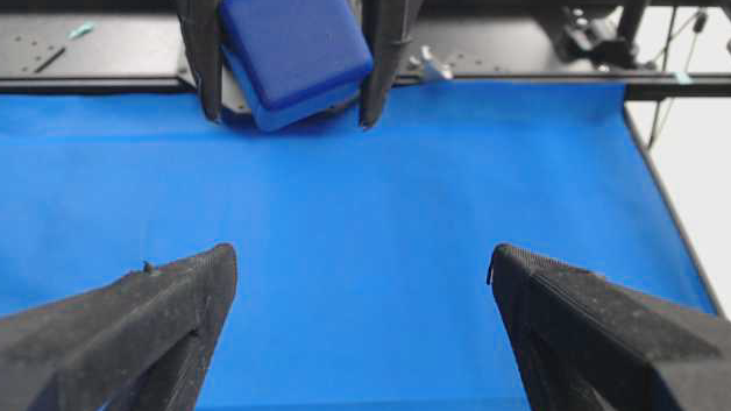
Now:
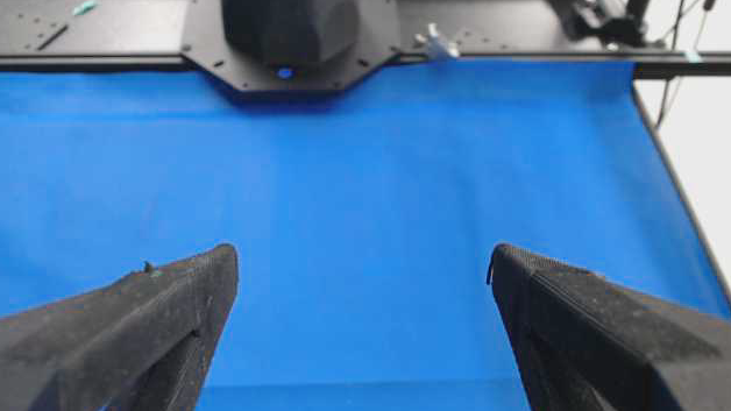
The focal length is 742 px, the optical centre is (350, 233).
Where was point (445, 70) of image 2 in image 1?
[438, 91]
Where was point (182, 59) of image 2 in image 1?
[178, 82]
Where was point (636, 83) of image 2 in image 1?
[627, 104]
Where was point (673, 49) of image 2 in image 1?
[663, 71]
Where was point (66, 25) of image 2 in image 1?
[64, 47]
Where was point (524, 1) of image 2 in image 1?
[516, 24]
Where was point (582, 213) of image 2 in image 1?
[575, 232]
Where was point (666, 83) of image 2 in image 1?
[657, 104]
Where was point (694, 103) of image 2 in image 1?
[684, 123]
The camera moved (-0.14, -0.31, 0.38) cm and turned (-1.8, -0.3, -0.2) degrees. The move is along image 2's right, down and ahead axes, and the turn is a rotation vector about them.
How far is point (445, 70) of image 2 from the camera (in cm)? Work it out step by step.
Match in image 1: (438, 91)
Lens distortion: small
Without the rotation = (438, 91) rotated by (1.8, 0.3, 0.2) degrees = (443, 67)
Disparity in y = 67 - 70 = -3 px, too small to triangulate
Depth ≈ 66.6 cm
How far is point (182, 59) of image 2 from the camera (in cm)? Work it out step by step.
Match in image 1: (178, 82)
Lens distortion: small
Without the rotation = (178, 82) rotated by (1.8, 0.3, 0.2) degrees = (181, 57)
Disparity in y = 57 - 59 = -2 px, too small to triangulate
Depth ≈ 66.1 cm
